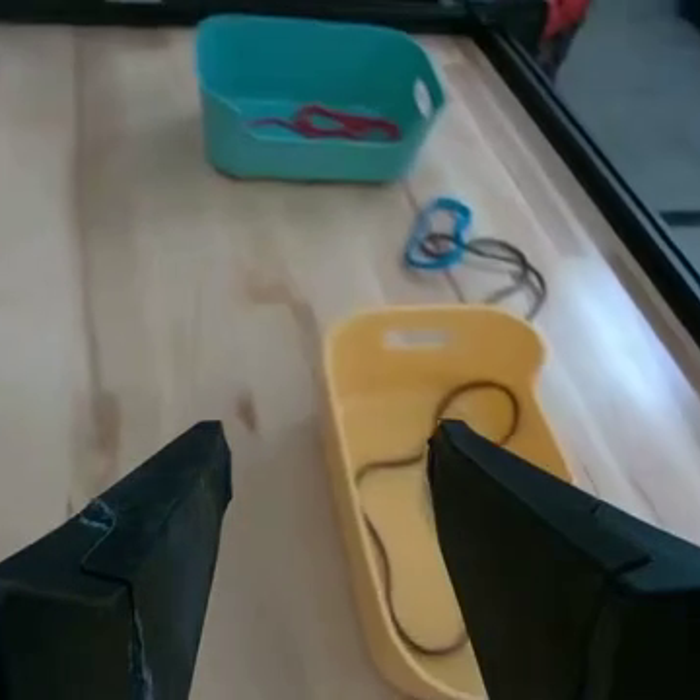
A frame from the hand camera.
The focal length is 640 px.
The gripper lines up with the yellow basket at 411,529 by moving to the right.
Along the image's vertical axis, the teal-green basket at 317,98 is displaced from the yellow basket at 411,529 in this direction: up.
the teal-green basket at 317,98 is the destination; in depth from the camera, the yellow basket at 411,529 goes farther
